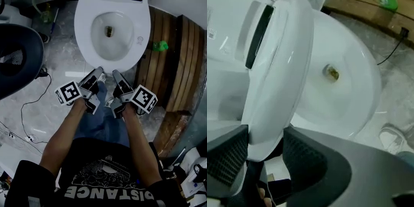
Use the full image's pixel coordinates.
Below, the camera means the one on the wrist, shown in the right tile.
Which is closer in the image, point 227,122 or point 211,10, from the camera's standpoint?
point 211,10

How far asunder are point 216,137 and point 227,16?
525 millimetres

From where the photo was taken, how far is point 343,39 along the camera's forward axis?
0.24 m

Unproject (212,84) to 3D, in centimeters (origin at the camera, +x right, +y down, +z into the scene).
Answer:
(-66.7, -10.0, 59.5)

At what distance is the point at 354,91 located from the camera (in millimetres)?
254

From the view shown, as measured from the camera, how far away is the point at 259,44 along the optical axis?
386 millimetres

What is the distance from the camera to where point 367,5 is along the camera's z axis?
45.0 cm

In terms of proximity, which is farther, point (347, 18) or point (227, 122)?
point (227, 122)

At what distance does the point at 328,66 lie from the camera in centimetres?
57.1

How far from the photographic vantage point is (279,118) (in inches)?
4.17

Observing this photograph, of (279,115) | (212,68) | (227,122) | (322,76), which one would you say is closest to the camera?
(279,115)

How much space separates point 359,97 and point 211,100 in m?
0.96

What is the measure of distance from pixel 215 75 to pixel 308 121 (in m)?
0.69

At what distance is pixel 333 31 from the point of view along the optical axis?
247 millimetres

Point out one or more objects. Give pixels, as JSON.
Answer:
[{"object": "white toilet seat", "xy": [281, 64]}, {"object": "bowl", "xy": [346, 79]}]

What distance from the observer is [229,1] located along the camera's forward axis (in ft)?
0.86

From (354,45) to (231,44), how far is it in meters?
0.50

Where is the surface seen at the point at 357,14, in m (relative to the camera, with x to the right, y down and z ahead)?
(0.271, -0.417, 0.494)
